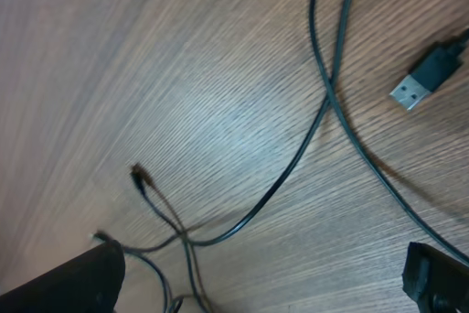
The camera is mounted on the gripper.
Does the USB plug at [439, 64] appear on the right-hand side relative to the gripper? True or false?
True.
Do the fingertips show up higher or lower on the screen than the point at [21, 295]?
Higher.
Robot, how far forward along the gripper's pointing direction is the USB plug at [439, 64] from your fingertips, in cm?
6.0
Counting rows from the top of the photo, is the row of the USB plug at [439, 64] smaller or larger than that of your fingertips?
Smaller.
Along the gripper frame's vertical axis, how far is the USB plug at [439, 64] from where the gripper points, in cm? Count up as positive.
5.1
